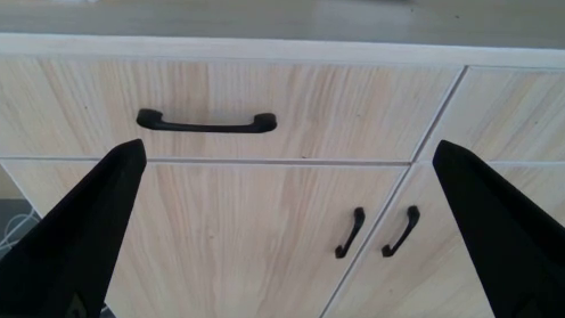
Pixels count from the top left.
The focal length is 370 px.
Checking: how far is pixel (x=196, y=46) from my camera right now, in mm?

Looks like 275mm.

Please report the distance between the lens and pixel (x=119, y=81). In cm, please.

It's 29.2cm away.

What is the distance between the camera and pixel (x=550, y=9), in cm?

The depth is 35.2cm.

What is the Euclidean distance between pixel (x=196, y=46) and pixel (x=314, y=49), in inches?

They're about 3.4in apart.

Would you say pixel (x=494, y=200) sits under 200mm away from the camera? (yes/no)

yes

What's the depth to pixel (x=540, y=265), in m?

Somewhere near 0.084m.

